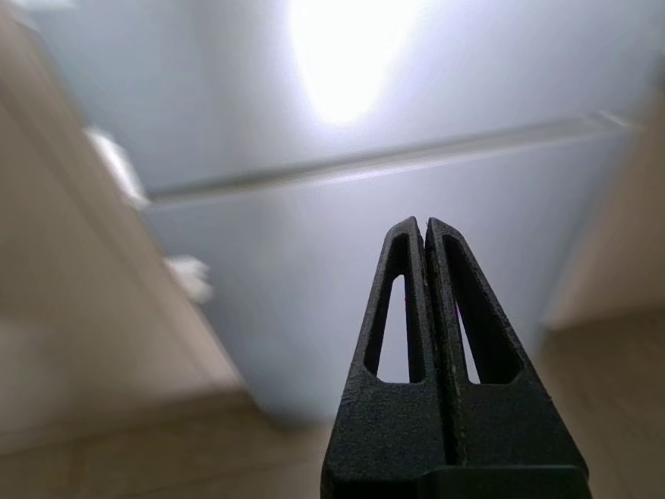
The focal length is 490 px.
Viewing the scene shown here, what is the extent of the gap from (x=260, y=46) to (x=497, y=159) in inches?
12.17

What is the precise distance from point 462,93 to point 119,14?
12.68 inches

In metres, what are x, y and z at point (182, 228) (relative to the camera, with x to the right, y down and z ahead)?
(-0.178, -0.025, 0.611)

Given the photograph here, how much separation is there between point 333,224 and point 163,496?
0.856 metres

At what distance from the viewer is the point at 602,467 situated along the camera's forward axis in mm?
1028

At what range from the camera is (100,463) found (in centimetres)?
121.9

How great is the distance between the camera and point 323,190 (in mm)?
594

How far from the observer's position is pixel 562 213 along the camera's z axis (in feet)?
2.254

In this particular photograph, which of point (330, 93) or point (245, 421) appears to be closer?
point (330, 93)

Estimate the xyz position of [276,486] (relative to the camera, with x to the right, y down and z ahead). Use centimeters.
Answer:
(-12.4, 53.0, 112.4)

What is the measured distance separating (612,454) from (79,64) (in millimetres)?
1198

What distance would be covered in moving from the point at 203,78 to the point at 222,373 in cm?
75.3

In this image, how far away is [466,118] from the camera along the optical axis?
0.539m

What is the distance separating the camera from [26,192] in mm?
648

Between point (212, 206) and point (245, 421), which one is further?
point (245, 421)

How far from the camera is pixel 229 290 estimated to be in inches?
28.26

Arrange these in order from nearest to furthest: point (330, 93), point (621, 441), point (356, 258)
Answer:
point (330, 93) < point (356, 258) < point (621, 441)

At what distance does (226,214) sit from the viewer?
60.2 centimetres

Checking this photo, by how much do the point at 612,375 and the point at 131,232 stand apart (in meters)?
1.099

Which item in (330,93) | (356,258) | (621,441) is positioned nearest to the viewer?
(330,93)

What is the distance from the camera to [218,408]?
1226 millimetres

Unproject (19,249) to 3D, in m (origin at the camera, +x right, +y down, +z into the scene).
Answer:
(-0.428, 0.000, 0.722)

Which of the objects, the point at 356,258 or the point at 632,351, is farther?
the point at 632,351
